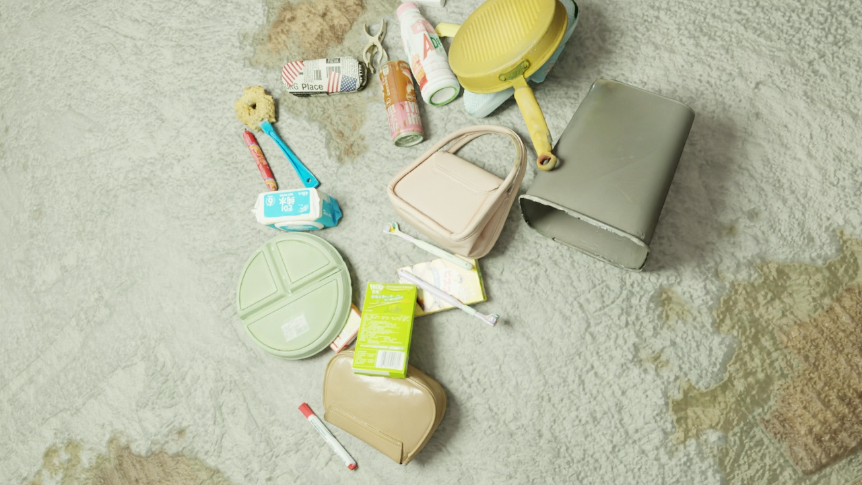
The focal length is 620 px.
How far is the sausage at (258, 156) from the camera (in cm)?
119.4
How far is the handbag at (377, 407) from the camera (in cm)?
101.8
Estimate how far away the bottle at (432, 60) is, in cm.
110.3
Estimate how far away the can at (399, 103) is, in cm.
110.3
